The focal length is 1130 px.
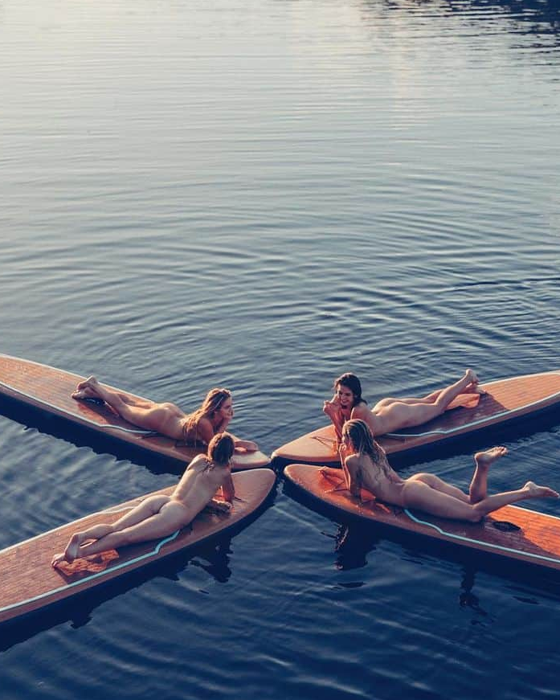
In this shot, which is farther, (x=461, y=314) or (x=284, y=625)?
(x=461, y=314)

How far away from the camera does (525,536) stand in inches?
522

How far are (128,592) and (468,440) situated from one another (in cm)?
536

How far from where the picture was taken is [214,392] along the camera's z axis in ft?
47.9

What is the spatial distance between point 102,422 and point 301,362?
3438 millimetres

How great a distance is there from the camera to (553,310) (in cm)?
1937

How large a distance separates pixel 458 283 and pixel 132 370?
20.8ft

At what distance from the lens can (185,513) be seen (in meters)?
13.4

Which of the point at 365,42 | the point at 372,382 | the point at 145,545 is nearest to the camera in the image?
the point at 145,545

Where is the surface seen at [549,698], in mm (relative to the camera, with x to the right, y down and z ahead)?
(2591, 3353, 10970)

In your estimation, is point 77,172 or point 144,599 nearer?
point 144,599

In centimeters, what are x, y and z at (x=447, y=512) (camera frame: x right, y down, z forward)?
(199, 193, 1350)

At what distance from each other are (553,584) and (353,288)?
8.31 m

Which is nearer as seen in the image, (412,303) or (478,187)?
(412,303)

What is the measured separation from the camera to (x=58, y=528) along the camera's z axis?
13.3 meters

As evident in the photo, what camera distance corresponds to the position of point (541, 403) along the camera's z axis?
15.9m

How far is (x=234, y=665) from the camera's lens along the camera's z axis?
1134cm

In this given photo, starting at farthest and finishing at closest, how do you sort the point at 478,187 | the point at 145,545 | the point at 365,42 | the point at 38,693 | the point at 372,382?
the point at 365,42 > the point at 478,187 > the point at 372,382 > the point at 145,545 > the point at 38,693

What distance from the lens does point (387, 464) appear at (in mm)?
14189

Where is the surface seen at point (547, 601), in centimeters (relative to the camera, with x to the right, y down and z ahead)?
(295, 277, 1253)

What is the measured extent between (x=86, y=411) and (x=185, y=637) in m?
4.77

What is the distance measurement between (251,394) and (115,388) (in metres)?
1.99

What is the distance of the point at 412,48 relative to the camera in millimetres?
41114
